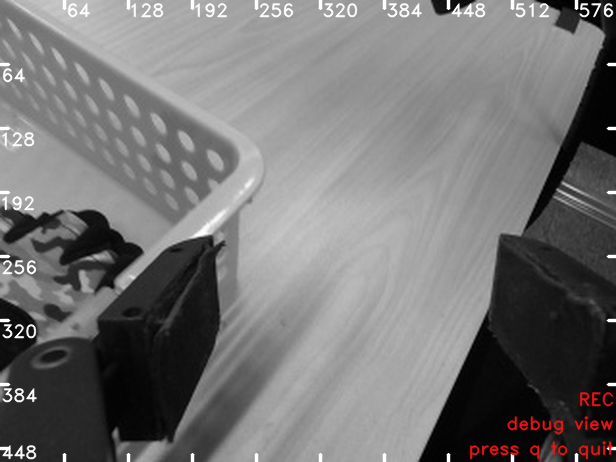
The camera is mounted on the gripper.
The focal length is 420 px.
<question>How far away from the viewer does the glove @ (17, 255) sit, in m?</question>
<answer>~0.179 metres</answer>
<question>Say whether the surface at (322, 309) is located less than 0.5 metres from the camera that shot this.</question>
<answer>Yes</answer>
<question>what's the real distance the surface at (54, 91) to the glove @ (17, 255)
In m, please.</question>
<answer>~0.083 metres</answer>
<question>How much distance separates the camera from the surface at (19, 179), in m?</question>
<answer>~0.228 metres</answer>
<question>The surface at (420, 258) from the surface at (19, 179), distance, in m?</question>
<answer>~0.220 metres</answer>
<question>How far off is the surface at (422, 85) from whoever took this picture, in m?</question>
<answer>~0.324 metres</answer>
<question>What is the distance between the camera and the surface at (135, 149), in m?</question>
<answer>~0.191 metres</answer>
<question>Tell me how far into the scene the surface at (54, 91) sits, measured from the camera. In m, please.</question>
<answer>~0.208 metres</answer>
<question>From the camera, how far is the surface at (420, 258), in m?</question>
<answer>~0.228 metres</answer>
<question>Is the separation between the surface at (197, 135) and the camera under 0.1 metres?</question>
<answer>No</answer>
